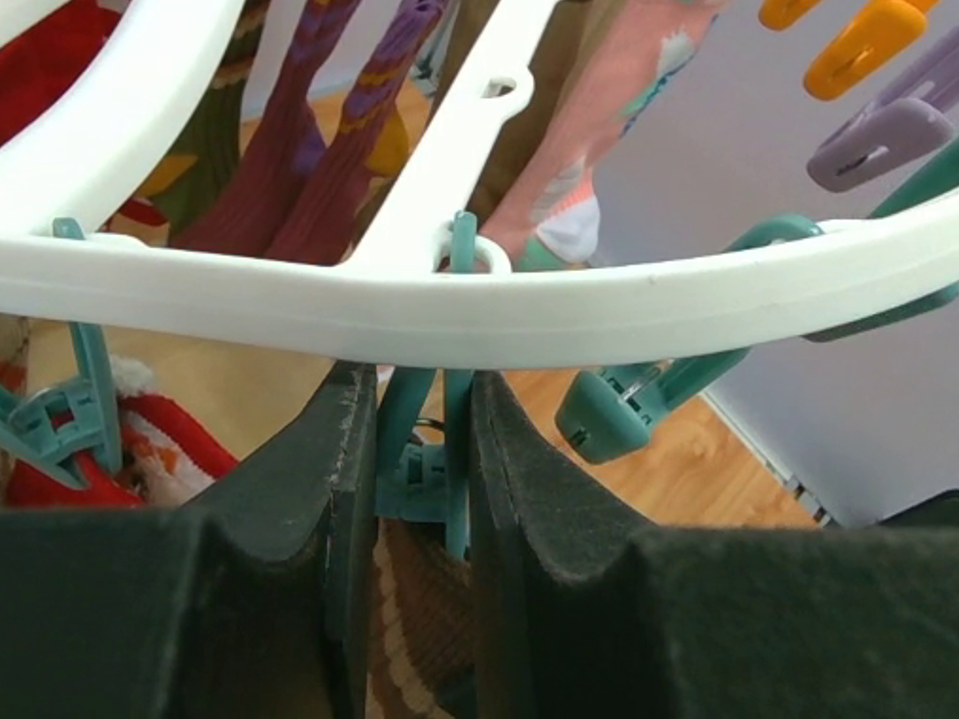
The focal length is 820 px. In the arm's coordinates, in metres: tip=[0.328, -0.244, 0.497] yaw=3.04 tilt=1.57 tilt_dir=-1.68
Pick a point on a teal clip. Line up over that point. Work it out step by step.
Teal clip: pixel (430, 477)
Spot straight below the gripper: (424, 378)
Gap right in the image ~ 0.003 m
Gap up in the image ~ -0.018 m
Image right, in the arm's axes = (cos(yaw), sin(yaw)) = (cos(3.04), sin(3.04)) = (-0.995, 0.101)
Image up, in the arm's axes = (-sin(yaw), cos(yaw)) = (-0.101, -0.995)
Move = gap right * image right + gap up * image up = 0.003 * (-0.995, 0.101) + (-0.018) * (-0.101, -0.995) = (-0.001, 0.018) m
Target = tip + move = (0.328, -0.244) + (-0.001, 0.018) = (0.327, -0.226) m
Distance to move = sqrt((-0.001)**2 + 0.018**2) = 0.018 m
Lined up before the move (within 0.02 m)? 0.018 < 0.02, so yes
